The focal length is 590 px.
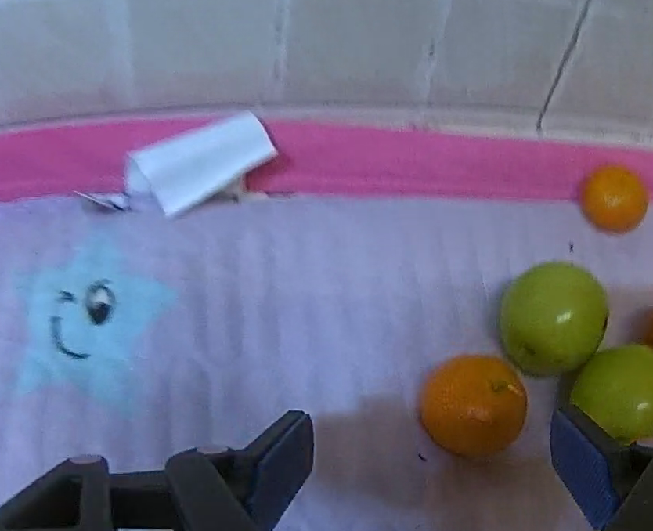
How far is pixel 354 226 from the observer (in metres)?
0.271

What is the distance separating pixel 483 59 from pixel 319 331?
156mm

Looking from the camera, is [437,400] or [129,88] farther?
[129,88]

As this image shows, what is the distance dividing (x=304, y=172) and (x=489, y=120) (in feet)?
0.349

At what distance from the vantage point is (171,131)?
10.26 inches

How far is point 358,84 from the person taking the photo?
0.921ft

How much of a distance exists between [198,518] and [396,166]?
0.227 metres

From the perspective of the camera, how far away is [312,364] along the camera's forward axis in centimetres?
23.1

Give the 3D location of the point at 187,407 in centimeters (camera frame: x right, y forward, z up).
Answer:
(-5.3, 21.0, -5.2)

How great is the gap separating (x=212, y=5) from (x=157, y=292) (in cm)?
12.4

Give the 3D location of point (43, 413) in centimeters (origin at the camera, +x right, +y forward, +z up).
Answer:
(-10.3, 18.9, -5.1)

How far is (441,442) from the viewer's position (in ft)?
0.685

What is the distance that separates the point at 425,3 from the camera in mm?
246

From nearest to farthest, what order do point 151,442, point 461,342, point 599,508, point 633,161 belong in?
point 599,508
point 151,442
point 461,342
point 633,161

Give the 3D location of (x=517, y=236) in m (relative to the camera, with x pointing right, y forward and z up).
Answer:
(0.094, 0.278, 0.015)

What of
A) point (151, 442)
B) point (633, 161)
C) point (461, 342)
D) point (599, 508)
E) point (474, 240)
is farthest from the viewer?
point (633, 161)

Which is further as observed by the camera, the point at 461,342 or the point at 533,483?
the point at 461,342

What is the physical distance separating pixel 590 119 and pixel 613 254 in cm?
8.6

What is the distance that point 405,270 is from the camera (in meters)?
0.260

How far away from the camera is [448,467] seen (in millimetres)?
209

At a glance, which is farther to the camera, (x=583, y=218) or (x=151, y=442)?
(x=583, y=218)

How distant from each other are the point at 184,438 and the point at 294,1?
0.604 feet

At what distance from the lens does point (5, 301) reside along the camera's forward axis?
0.218 metres
